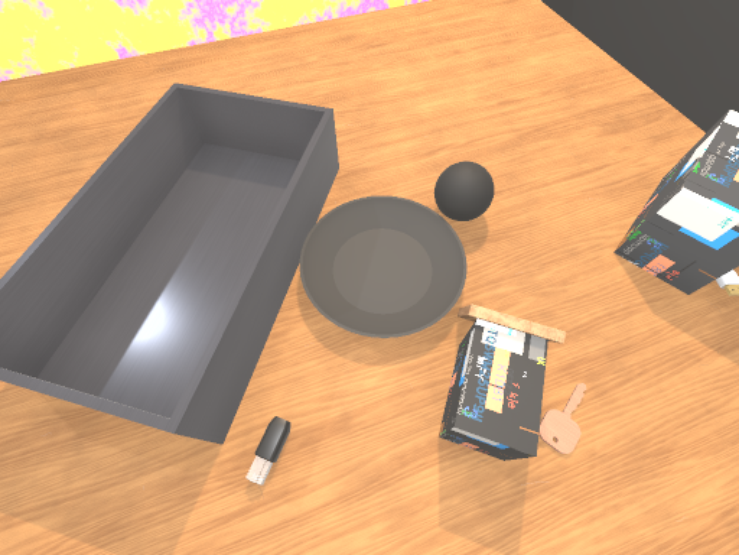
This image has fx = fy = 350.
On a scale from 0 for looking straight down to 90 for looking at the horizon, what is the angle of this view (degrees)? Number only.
30
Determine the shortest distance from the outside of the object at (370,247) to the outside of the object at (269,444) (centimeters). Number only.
7.9
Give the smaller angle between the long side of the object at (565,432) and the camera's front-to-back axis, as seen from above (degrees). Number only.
40
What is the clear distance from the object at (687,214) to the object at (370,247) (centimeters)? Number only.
15.1
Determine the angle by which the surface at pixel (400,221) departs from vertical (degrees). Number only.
59
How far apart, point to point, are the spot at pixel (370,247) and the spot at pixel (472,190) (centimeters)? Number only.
10.8
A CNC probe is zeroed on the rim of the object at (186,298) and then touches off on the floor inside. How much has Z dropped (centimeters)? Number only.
6.8
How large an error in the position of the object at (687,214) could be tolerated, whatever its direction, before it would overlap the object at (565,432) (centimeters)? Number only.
13.8
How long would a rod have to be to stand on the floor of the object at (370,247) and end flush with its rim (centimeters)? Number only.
1.7
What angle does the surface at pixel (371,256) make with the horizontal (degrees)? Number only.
0
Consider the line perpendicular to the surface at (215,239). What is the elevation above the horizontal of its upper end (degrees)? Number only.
90
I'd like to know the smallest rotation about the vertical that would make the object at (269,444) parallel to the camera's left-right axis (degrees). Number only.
69
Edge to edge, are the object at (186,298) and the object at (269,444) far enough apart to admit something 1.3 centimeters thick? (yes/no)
yes
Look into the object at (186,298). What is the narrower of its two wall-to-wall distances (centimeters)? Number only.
15.6
